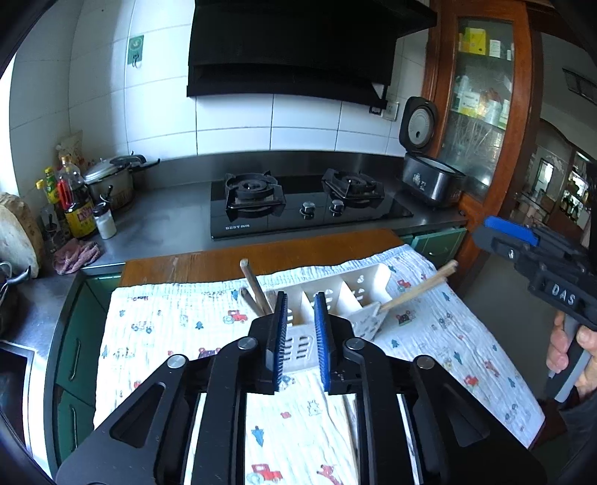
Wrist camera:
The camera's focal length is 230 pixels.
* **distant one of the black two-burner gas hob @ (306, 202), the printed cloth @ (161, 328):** black two-burner gas hob
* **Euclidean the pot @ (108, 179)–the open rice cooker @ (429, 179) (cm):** 129
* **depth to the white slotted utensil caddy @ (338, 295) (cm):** 33
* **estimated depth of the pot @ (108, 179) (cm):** 59
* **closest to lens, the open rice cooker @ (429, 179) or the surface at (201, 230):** surface at (201, 230)
